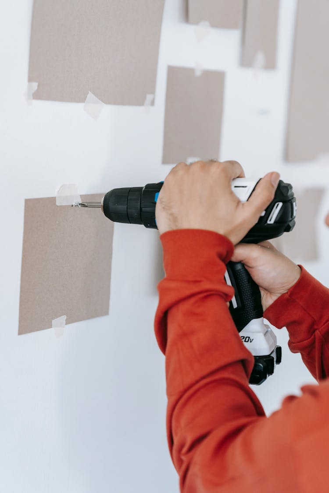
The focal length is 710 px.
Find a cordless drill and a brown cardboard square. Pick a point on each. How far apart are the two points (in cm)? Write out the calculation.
Cordless drill: pixel (235, 271), depth ~ 75.2 cm
Brown cardboard square: pixel (63, 263), depth ~ 75.4 cm
Gap across the image ~ 18.2 cm
Depth gap = 75.4 - 75.2 = 0.2 cm
Distance = sqrt(gap across the image**2 + depth gap**2) = sqrt(18.2**2 + 0.2**2) = 18.2 cm
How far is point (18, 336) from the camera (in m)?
0.73
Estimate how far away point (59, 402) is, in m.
0.77
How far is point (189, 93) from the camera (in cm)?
82.9
